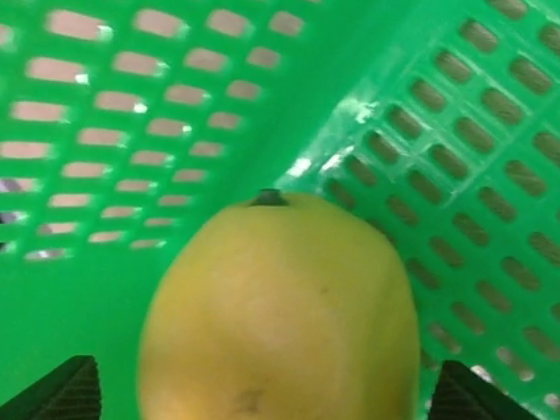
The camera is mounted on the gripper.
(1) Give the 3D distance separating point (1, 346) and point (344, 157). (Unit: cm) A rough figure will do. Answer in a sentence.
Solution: Point (344, 157) lies at a distance from point (1, 346) of about 8 cm.
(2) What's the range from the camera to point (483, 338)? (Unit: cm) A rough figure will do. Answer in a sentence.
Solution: The camera sees point (483, 338) at a depth of 10 cm.
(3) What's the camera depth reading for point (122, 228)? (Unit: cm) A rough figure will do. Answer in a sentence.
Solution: Point (122, 228) lies at roughly 11 cm from the camera.
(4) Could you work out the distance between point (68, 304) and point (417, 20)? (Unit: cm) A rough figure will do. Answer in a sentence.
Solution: The straight-line distance between point (68, 304) and point (417, 20) is 9 cm.
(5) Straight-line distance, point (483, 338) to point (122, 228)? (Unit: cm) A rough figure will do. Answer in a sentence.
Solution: The distance from point (483, 338) to point (122, 228) is 8 cm.
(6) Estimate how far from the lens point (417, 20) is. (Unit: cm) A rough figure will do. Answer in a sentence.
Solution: Judging by eye, point (417, 20) is 9 cm from the camera.
